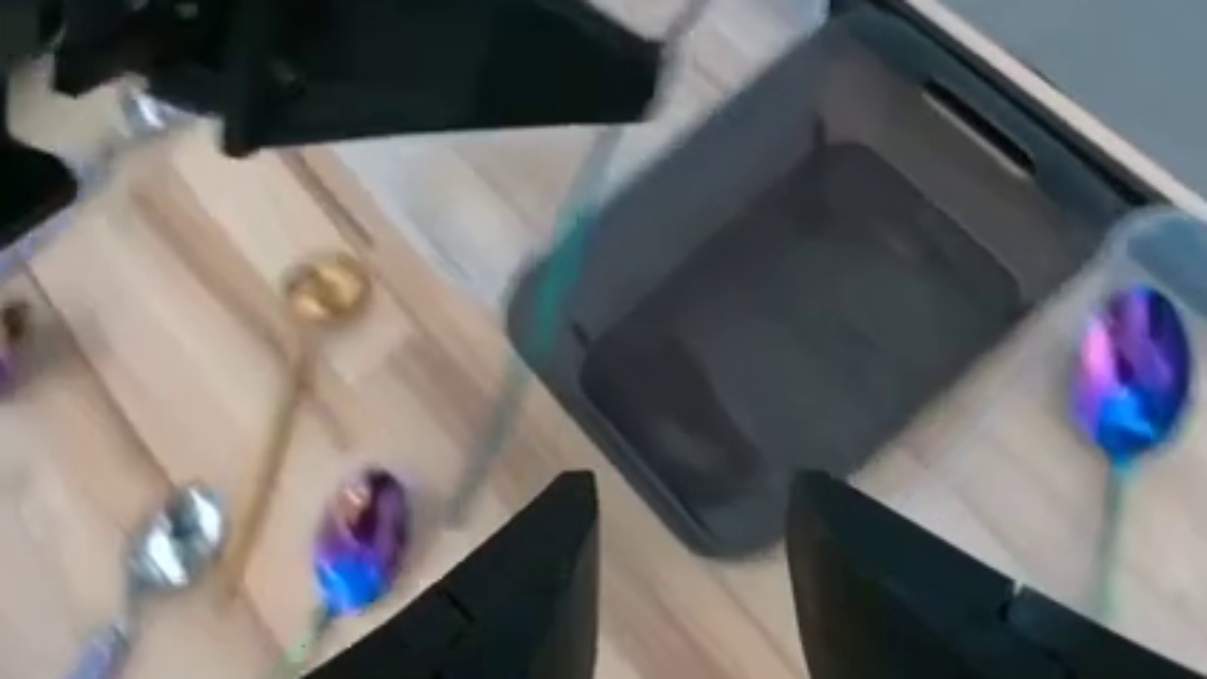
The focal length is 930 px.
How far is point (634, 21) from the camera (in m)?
0.471
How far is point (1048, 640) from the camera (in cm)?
6.7
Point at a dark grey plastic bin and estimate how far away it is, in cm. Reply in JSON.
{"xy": [843, 238], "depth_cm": 41.9}
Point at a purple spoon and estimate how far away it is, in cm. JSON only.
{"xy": [1134, 363], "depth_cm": 34.9}
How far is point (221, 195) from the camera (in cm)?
48.0
